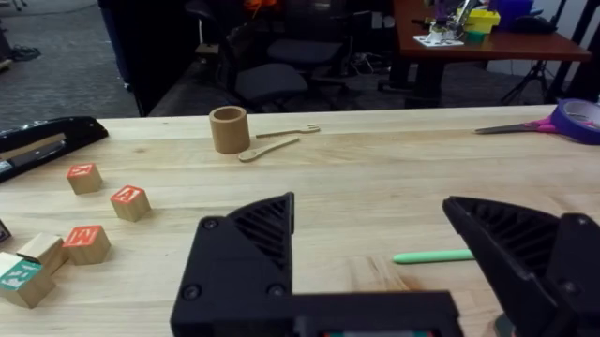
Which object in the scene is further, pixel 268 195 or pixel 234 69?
pixel 234 69

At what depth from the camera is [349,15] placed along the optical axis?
2049 millimetres

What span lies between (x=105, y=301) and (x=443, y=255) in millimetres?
335

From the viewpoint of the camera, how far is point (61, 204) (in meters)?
0.43

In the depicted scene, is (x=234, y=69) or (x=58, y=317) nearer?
(x=58, y=317)

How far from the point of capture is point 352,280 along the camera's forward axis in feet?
1.09

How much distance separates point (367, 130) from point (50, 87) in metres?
3.10

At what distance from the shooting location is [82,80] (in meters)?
2.83

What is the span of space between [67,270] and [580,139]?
69.4cm

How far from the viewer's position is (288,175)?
462 millimetres

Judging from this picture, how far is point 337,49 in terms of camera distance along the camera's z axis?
199.0cm

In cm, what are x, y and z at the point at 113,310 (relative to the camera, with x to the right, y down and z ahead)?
(-16.9, 12.7, 31.4)

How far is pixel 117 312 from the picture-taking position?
313mm

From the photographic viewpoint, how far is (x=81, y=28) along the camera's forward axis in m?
3.93

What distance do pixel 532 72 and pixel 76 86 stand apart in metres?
3.32

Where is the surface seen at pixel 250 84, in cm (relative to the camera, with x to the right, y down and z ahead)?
(-22.9, -43.0, 167.6)

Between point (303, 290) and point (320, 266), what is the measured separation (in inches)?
1.25

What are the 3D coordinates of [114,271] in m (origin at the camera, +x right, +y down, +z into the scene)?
(-0.186, 0.101, 0.348)

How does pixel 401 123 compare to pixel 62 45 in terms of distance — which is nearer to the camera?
pixel 401 123

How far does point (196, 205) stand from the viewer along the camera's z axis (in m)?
0.42

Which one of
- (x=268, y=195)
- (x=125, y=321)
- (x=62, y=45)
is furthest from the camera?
(x=62, y=45)

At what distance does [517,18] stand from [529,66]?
1.35 m

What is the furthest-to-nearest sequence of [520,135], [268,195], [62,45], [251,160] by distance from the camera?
[62,45]
[520,135]
[251,160]
[268,195]
